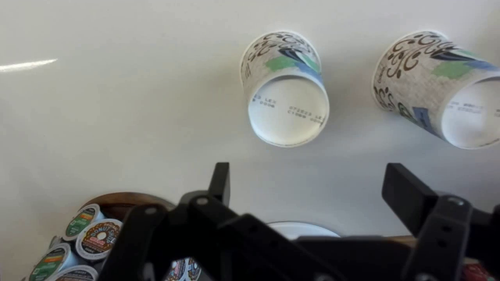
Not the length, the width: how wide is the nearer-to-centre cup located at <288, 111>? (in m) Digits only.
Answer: 0.057
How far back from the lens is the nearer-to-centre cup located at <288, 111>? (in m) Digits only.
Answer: 0.211
